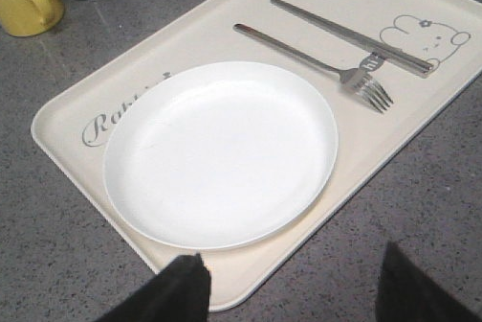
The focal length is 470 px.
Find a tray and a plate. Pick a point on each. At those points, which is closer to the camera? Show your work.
Tray: at (417, 15), depth ≈ 46.0 cm
Plate: at (221, 154), depth ≈ 38.0 cm
Depths: 38.0 < 46.0
Closer: plate
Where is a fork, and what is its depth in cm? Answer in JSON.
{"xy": [357, 81], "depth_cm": 39.7}
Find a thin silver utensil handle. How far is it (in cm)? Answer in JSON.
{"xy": [405, 60], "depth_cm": 42.4}
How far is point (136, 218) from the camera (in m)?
0.345
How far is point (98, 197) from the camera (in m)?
0.366
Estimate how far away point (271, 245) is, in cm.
33.1
